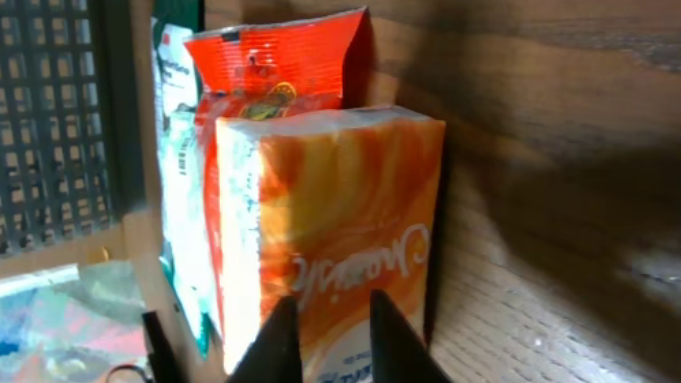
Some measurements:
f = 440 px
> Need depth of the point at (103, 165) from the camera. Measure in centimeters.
53.9 centimeters
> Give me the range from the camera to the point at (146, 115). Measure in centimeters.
49.5 centimeters
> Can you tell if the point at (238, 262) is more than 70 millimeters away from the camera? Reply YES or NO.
YES
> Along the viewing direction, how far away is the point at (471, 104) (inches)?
4.0 inches
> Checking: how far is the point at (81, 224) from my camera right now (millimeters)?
549 millimeters
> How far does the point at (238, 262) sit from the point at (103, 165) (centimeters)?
51.5 centimeters
